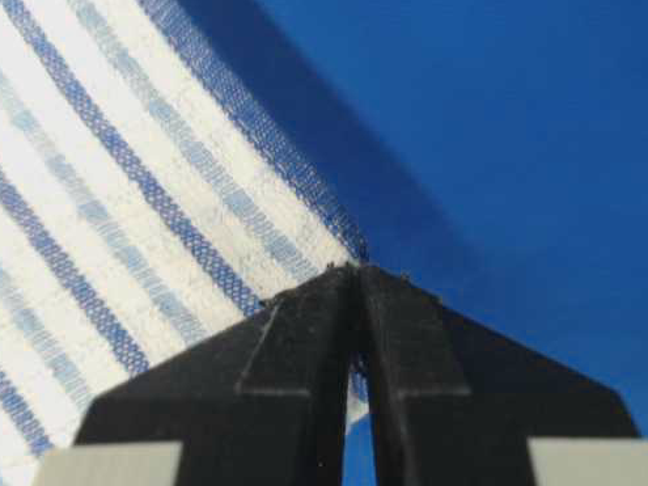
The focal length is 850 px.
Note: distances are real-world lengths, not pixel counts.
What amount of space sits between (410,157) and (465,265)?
0.025m

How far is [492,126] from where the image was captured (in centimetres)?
17.4

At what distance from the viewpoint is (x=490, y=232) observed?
0.579 feet

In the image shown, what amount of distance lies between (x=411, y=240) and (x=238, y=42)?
0.055 m

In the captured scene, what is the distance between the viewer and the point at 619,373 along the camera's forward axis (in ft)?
0.578

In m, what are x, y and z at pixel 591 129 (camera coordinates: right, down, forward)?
(0.054, -0.023, 0.172)

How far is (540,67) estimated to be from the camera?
172mm

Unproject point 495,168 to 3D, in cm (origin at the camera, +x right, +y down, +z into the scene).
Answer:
(3.5, -1.5, 17.5)

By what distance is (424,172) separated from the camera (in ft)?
0.581

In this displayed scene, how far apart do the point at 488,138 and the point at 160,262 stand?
75mm

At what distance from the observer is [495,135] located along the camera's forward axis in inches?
6.87

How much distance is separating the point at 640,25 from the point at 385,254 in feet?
0.226

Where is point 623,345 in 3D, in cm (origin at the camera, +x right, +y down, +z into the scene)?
(6.3, 2.1, 17.5)

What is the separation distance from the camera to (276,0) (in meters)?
0.177

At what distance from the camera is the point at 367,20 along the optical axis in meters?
0.176

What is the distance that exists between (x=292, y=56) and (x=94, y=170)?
5.0 centimetres

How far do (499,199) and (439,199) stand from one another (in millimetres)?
12

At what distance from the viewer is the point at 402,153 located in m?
0.177
